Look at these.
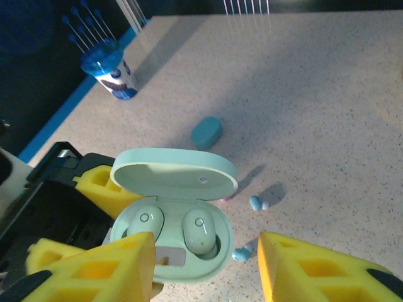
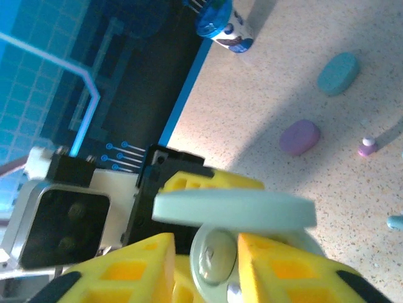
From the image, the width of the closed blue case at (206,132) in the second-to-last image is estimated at 1.7 inches.
